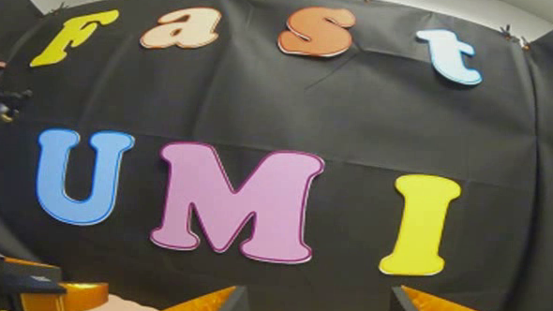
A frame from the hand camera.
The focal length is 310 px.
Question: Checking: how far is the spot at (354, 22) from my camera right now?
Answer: 800 mm

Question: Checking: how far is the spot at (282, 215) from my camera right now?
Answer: 658 mm

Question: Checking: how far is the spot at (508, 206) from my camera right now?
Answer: 640 mm

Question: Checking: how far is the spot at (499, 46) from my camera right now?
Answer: 788 mm

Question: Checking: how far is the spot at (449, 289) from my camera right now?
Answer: 607 mm

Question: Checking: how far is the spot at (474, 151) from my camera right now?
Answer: 678 mm

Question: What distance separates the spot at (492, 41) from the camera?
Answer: 793 mm

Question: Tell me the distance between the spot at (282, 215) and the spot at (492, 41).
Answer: 994 mm

